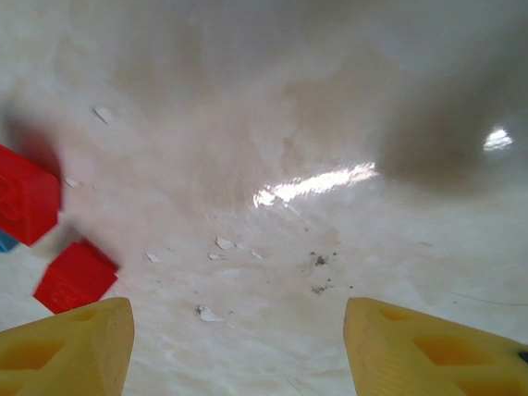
What distance separates the red lego located at (18,192) from the camera? (in metres) Number only.

0.160

Right or left: which way to slide the gripper toward the red lego located at (18,192)?

left

